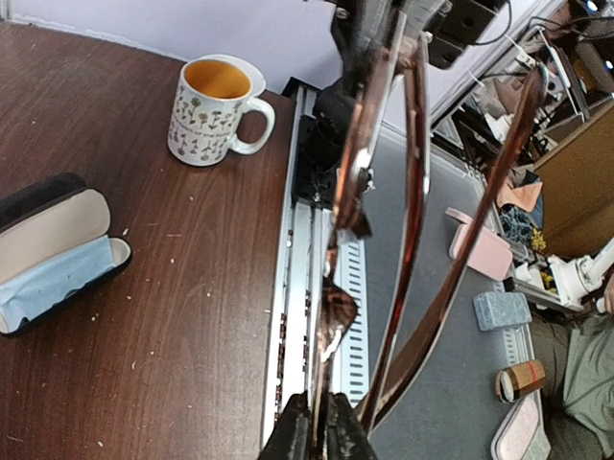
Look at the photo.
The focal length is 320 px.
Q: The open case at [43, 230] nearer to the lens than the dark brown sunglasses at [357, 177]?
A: No.
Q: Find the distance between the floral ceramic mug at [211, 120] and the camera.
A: 0.337 meters.
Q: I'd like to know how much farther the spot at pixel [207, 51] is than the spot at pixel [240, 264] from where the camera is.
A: 0.173 meters.
